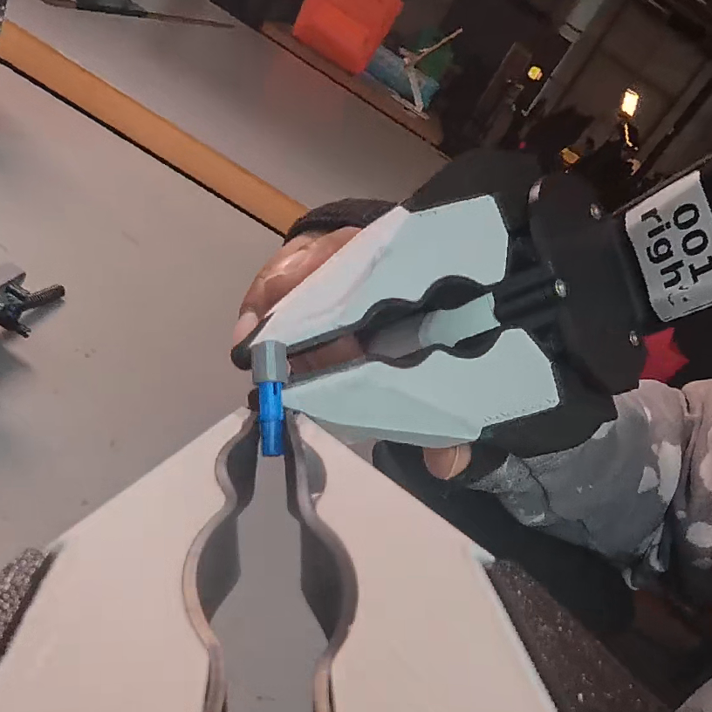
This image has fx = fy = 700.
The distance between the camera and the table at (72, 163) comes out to 57 centimetres.
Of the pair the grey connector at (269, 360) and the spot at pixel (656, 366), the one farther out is the spot at pixel (656, 366).
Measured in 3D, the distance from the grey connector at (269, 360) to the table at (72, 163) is 49 centimetres.
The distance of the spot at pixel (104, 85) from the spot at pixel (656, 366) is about 123 centimetres.
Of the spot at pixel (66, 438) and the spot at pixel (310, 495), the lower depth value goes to the spot at pixel (310, 495).
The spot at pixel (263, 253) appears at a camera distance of 64 centimetres.
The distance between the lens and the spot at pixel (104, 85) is 67 centimetres.
